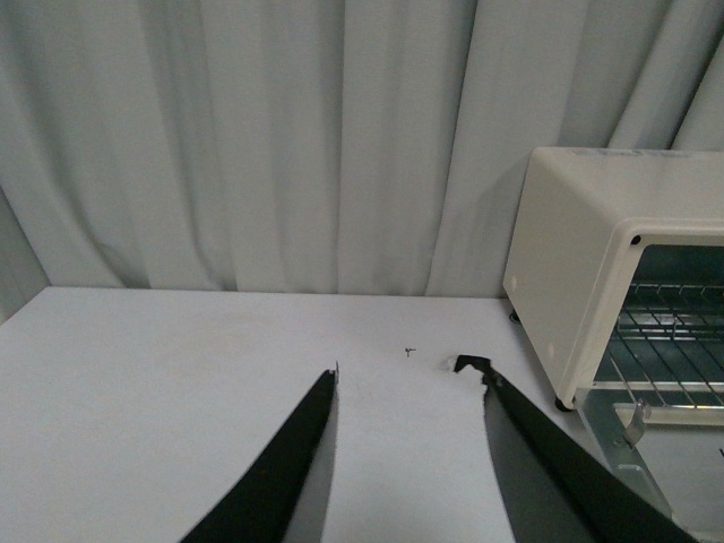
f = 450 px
Camera distance of the oven at pixel (567,259)?
(A) 40.4 cm
(B) 81.4 cm
(C) 163.8 cm
(A) 40.4 cm
Pixel (62,348) from the oven at pixel (567,259), distance?
(A) 117.2 cm
(B) 53.9 cm
(B) 53.9 cm
quick q: pixel (315,247) farther from cam than pixel (270,67)?
(A) Yes
(B) No
(A) Yes
Depth of pixel (66,65) from the viewer?
(A) 44.8 cm
(B) 85.5 cm
(A) 44.8 cm
Identify whichever of pixel (352,322) and pixel (614,415) lies farther from the camera.
(A) pixel (352,322)
(B) pixel (614,415)
(A) pixel (352,322)
